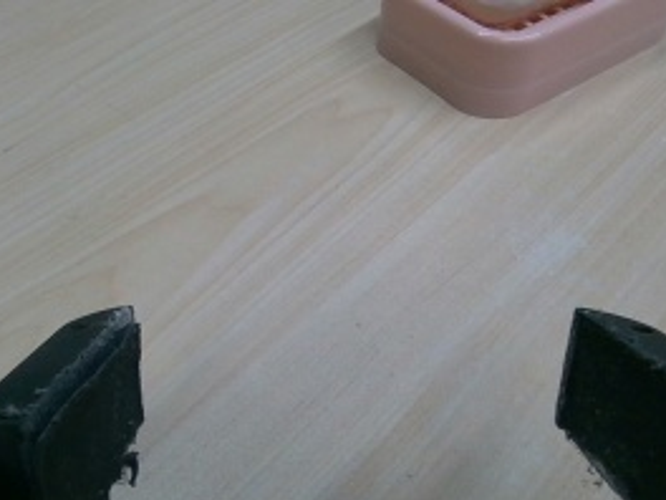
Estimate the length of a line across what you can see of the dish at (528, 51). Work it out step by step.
Physical size ≈ 10.5 cm
Opposite edges: (387, 59), (624, 59)
Size in the image = 624 - 387 = 237 px
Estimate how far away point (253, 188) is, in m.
0.215
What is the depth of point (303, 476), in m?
0.152
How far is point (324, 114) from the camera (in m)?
0.237
